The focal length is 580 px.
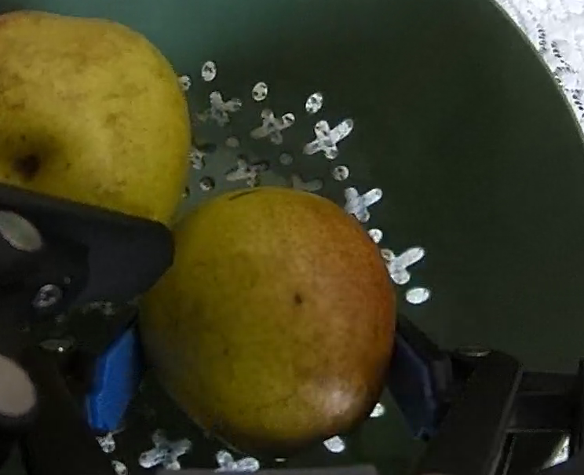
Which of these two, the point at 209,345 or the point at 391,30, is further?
the point at 391,30

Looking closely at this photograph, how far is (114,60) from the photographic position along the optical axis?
108 mm

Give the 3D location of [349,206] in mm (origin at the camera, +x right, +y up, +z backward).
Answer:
(21, 11, -217)

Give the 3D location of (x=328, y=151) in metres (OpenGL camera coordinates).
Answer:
(0.014, 0.032, -0.220)

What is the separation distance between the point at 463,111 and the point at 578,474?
0.433 ft

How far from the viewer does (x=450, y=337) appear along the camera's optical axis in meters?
0.167

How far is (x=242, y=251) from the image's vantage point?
11.1cm

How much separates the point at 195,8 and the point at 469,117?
0.331 feet

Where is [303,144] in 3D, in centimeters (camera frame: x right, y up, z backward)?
(0.4, 3.5, -22.2)

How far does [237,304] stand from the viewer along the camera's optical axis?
0.353 feet

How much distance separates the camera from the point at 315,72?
209 millimetres

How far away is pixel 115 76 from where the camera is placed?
0.107 meters

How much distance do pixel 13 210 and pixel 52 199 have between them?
10mm

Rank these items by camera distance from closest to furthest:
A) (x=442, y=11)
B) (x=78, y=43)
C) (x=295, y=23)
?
(x=78, y=43) < (x=442, y=11) < (x=295, y=23)

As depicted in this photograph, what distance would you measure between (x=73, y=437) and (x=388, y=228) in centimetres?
15.7

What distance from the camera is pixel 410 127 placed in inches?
7.61

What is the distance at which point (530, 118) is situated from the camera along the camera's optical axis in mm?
155

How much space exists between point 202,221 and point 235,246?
0.039 ft

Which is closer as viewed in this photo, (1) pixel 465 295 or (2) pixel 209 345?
(2) pixel 209 345

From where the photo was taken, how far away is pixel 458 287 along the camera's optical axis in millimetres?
172

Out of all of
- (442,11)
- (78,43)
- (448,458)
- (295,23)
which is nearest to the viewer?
(448,458)

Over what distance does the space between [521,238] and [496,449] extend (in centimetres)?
9.7

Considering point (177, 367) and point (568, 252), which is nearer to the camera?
point (177, 367)
